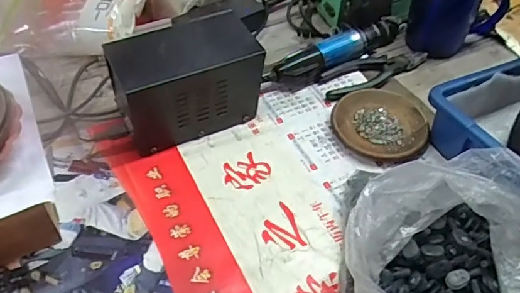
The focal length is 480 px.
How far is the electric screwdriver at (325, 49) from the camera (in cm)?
66.8
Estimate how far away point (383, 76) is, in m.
0.654
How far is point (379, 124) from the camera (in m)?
0.582
